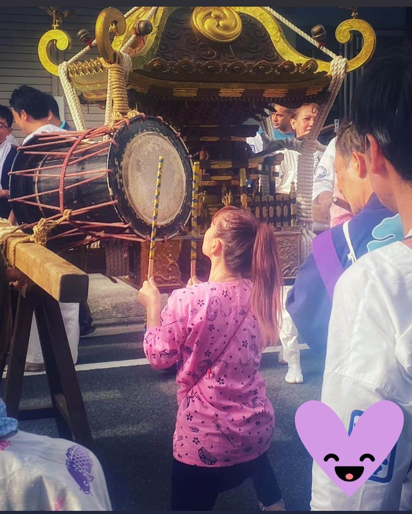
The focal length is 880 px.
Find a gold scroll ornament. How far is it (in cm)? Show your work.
Position in the image: (107, 27)
Endpoints: (105, 60), (112, 7)
Size in the image = √((112 − 105)² + (60 − 7)²) = 53 px
Physical size ≈ 26.2 cm
Depth = focal length × physical size ÷ size in the image = 880 × 26.2 ÷ 53 = 435.0 cm
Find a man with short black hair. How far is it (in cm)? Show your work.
Position in the image: (34, 125)
Endpoints: (28, 86), (42, 369)
Size in the image = √((42 − 28)² + (369 − 86)²) = 283 px
Physical size ≈ 159.4 cm
Depth = focal length × physical size ÷ size in the image = 880 × 159.4 ÷ 283 = 495.7 cm
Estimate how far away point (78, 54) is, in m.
4.481
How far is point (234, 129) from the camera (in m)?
4.723
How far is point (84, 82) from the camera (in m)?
4.675
